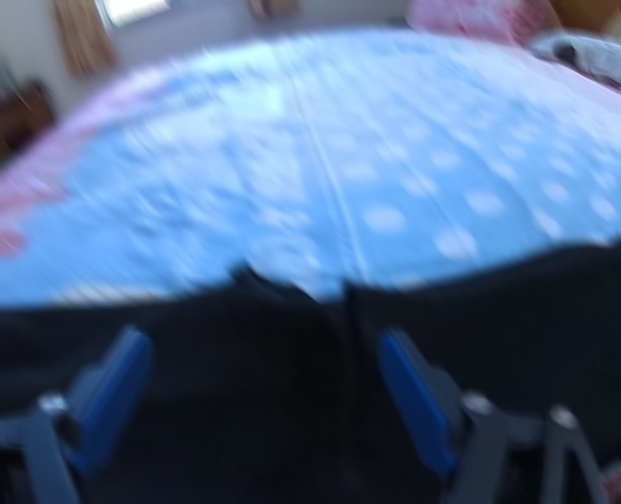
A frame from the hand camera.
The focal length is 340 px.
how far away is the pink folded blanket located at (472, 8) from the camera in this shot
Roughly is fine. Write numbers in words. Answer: ninety-three centimetres
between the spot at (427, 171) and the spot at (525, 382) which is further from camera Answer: the spot at (427, 171)
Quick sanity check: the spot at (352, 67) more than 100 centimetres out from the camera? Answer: no
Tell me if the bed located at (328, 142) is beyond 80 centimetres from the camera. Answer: no
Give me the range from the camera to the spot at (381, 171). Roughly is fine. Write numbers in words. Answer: thirty-one centimetres
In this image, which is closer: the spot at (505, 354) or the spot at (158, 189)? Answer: the spot at (505, 354)
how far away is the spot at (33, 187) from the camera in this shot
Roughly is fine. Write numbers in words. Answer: thirty-eight centimetres
